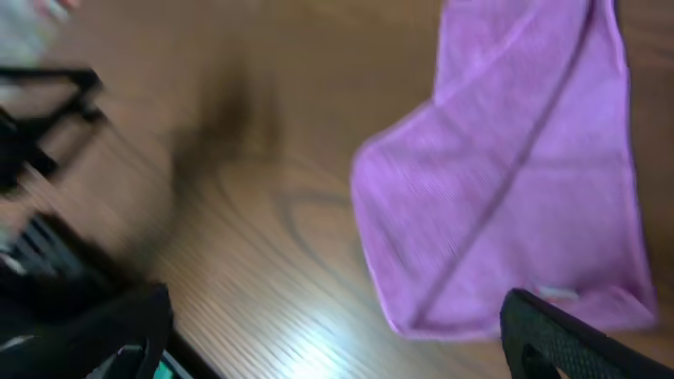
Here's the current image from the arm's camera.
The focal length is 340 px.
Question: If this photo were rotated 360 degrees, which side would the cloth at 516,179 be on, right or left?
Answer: right

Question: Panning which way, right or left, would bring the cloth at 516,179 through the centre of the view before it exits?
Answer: right

